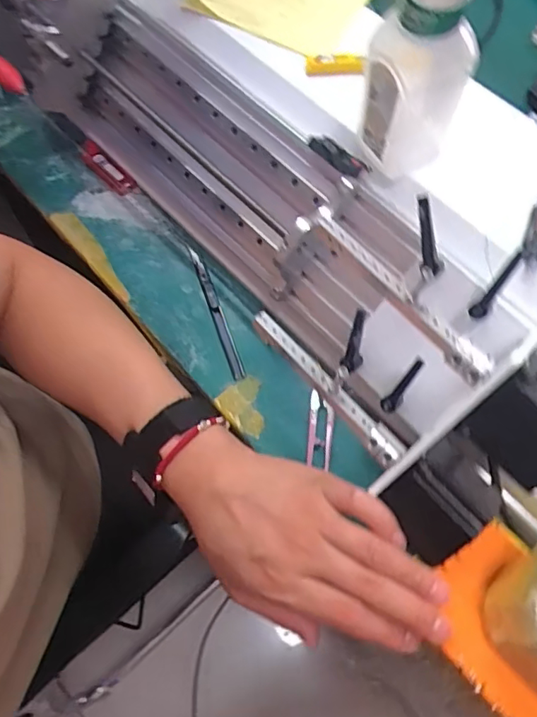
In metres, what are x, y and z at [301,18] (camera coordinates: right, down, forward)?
(0.031, -0.319, 0.519)

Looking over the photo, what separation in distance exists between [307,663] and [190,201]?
3.059 feet

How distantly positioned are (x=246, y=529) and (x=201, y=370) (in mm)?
194

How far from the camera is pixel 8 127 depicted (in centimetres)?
63.7

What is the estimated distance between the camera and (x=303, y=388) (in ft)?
1.66

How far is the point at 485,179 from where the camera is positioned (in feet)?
1.64

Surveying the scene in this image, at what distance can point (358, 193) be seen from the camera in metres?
0.43

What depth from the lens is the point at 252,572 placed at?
0.35 metres

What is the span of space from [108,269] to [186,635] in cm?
79.9

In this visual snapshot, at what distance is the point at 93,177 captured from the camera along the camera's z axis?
597 millimetres

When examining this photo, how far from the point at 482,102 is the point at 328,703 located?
3.374 ft

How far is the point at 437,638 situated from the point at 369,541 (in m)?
0.07

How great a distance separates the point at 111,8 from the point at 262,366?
14.41 inches

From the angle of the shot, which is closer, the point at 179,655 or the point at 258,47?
the point at 258,47

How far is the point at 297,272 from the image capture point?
0.48 m

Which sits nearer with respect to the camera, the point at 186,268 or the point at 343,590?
the point at 343,590

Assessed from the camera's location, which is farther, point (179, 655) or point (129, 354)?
point (179, 655)

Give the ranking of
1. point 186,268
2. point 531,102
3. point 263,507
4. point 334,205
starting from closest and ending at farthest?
point 263,507, point 334,205, point 186,268, point 531,102

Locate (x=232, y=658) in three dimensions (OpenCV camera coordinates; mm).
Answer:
(-71, 593, 1092)

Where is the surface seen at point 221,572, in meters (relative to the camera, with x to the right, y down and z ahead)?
(-0.032, 0.145, 0.374)

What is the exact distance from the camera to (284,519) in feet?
1.15

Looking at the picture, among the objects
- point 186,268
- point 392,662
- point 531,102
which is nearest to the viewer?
point 186,268

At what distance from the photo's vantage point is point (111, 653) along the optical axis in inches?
40.65
